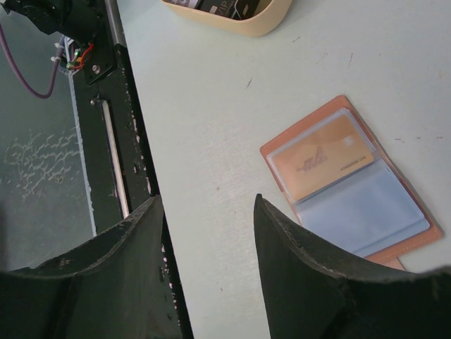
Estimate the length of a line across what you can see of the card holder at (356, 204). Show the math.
Real size ≈ 15.9 cm
Edges: (297, 122), (392, 258)
Apparent size = √((392 − 297)² + (258 − 122)²) = 166 px
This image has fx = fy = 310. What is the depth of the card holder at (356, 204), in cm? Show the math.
Depth = focal length × real size ÷ apparent size = 310 × 15.9 ÷ 166 = 29.7 cm
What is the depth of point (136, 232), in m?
0.10
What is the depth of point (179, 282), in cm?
39.0
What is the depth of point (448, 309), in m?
0.04
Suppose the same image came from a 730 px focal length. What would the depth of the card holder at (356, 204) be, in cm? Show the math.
Depth = focal length × real size ÷ apparent size = 730 × 15.9 ÷ 166 = 69.9 cm
